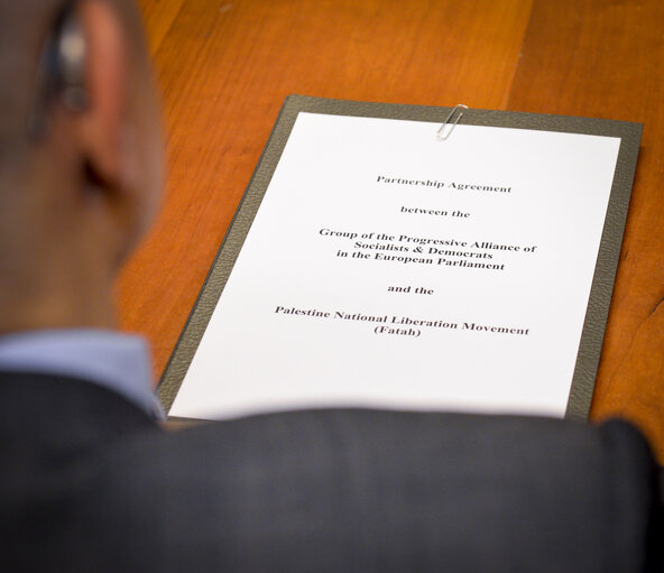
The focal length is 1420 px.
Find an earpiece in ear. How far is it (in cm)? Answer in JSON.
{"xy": [72, 64], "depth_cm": 55.9}
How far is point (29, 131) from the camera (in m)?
0.56
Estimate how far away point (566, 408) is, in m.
0.75
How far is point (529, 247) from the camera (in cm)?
83.3
